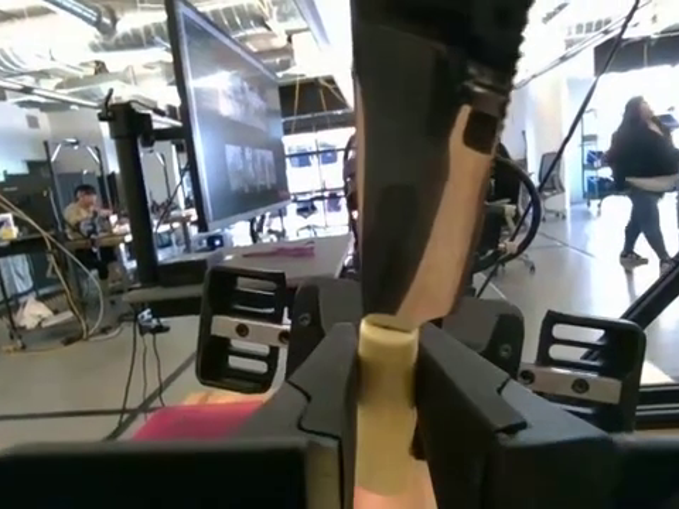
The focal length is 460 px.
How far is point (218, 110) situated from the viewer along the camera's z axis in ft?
3.059

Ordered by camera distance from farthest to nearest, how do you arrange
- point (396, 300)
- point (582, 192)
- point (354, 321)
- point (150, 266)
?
point (582, 192)
point (150, 266)
point (354, 321)
point (396, 300)

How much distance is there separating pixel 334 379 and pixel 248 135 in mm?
1092

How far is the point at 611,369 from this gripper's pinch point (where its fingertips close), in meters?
0.134

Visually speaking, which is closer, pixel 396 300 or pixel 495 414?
pixel 495 414

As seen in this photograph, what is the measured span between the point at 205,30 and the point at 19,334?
13.492 feet

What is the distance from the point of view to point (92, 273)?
13.520ft

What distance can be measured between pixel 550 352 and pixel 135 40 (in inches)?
206.98

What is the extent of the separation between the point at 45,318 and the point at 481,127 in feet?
15.751

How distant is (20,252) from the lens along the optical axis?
12.906ft

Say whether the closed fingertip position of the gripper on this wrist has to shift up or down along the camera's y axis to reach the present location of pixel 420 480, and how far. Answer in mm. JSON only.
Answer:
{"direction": "down", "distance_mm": 28}

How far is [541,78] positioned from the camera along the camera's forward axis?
4834 millimetres

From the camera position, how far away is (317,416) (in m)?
0.063

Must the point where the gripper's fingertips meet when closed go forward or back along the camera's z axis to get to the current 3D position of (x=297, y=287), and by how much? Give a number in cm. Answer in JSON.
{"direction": "forward", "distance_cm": 10.0}

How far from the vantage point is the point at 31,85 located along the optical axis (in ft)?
15.578

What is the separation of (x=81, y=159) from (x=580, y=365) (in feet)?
17.503

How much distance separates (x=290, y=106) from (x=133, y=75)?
68.38 inches

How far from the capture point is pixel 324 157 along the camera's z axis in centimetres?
484.8

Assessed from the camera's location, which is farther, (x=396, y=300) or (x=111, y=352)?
(x=111, y=352)

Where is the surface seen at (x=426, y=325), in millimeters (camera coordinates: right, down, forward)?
(19, 16, 101)

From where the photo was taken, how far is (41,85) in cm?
485.0

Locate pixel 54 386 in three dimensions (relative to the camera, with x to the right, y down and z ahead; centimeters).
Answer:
(-190.9, 88.7, 301.9)

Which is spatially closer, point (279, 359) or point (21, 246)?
point (279, 359)

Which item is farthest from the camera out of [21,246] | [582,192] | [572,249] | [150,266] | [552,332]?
[582,192]

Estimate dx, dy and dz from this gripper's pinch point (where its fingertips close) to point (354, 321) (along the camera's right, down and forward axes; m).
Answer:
(-0.003, 0.005, 0.065)

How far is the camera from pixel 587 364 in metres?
0.192

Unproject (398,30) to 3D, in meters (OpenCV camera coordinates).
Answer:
(0.009, -0.033, 0.069)
